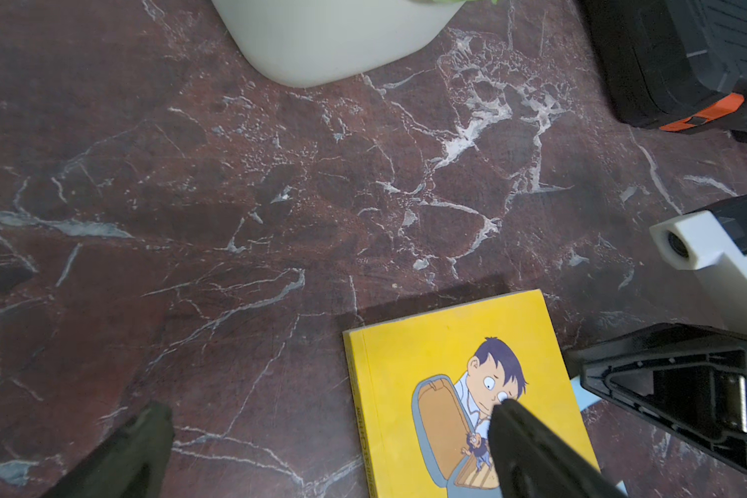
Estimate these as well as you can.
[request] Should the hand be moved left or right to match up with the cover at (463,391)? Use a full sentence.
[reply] To bring the tool in line with the cover at (463,391), nudge it right.
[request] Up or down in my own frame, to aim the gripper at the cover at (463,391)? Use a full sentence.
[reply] In gripper coordinates, the vertical direction toward the cover at (463,391) is down.
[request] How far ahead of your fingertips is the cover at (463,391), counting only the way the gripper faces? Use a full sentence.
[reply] The forward distance from the fingertips along the gripper's axis to the cover at (463,391) is 7.6 centimetres.
